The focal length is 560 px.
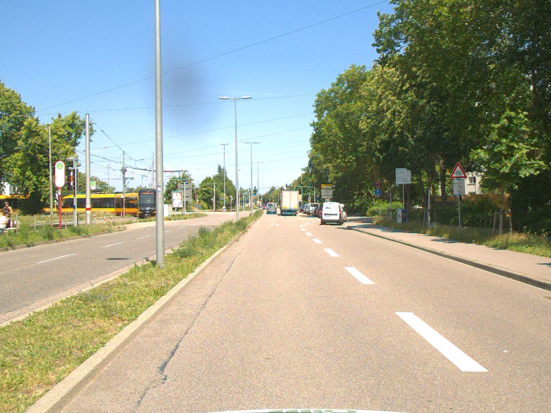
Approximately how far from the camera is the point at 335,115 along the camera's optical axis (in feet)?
244

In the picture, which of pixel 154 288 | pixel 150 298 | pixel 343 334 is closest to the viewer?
pixel 343 334

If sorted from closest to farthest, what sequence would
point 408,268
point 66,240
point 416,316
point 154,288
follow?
point 416,316 → point 154,288 → point 408,268 → point 66,240

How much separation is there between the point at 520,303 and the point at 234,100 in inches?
1262

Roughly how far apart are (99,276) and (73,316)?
5.55 m

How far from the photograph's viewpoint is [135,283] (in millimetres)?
10430

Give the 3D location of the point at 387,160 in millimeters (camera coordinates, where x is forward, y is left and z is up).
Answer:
(40752, -8224, 3232)

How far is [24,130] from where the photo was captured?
6625 cm

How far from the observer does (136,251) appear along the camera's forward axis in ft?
65.1

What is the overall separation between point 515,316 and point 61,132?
69716 mm

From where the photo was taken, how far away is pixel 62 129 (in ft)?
238

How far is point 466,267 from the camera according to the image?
14.6 metres

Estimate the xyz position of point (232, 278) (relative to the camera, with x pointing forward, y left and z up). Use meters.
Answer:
(11.81, 0.90, -1.46)

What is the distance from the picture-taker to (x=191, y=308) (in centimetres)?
833

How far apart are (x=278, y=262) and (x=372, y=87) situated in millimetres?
42586

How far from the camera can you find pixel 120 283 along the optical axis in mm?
9940

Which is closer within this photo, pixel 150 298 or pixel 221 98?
pixel 150 298

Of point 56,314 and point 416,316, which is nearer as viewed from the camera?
point 56,314

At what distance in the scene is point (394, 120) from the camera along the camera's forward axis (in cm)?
4047

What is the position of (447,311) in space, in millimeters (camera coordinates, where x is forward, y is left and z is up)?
(8422, -2617, -1519)

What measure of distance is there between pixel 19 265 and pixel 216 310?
10000 millimetres

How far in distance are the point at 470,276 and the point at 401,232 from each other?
17244 mm

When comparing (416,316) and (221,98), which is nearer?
(416,316)
